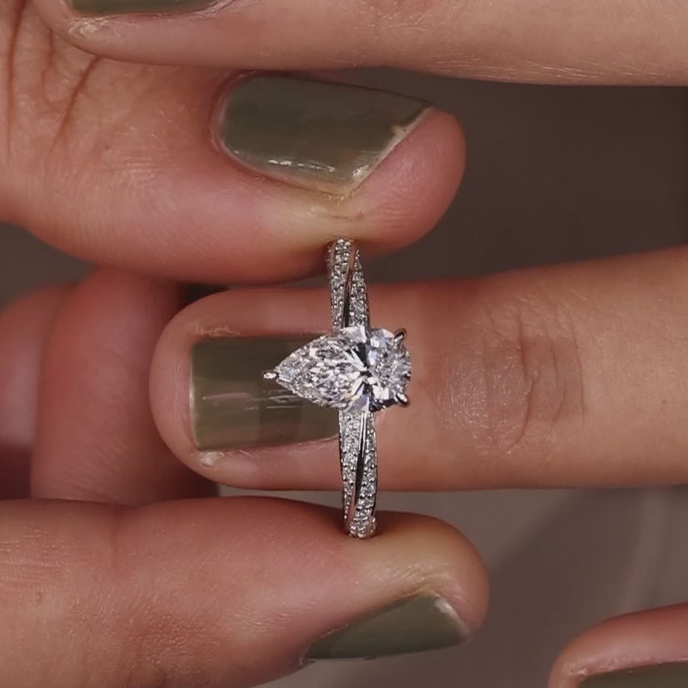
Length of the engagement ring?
I'd say 1.9 cm.
